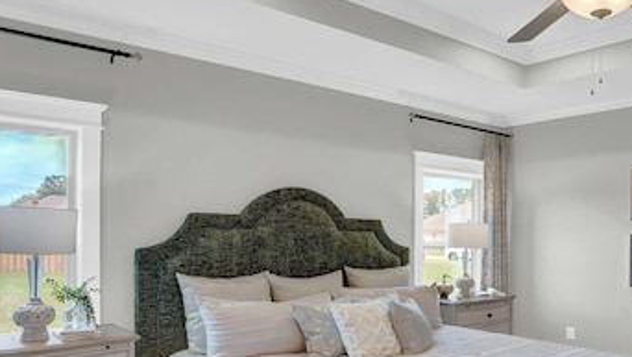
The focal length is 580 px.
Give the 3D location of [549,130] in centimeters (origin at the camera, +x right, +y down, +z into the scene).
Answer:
(227, -47, 541)

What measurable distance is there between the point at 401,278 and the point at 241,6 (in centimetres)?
230

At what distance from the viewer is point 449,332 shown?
3787 mm

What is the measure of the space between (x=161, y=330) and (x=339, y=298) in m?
1.10

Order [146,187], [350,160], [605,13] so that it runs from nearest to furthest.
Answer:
[605,13], [146,187], [350,160]

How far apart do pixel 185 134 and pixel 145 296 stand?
1064mm

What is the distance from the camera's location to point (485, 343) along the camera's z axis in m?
3.39

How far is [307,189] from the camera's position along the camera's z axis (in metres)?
4.37

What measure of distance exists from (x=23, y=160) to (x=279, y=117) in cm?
163

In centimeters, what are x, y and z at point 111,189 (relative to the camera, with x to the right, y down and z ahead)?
(-119, 8, 364)

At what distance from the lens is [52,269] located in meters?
3.58

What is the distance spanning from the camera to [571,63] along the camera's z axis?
4.28 m

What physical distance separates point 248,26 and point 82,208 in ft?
4.67

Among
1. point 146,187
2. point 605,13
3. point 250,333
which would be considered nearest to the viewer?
point 605,13

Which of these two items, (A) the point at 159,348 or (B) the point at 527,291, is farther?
(B) the point at 527,291

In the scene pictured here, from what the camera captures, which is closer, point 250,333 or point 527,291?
point 250,333

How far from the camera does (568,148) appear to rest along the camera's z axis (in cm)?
523

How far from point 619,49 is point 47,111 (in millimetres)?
3724

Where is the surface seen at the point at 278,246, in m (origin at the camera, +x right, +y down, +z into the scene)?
(-0.25, 0.48, 4.07)

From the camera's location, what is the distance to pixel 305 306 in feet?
11.0

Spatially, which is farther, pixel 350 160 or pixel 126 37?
pixel 350 160

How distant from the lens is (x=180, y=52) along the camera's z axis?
3911 mm

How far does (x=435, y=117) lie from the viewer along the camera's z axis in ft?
17.2
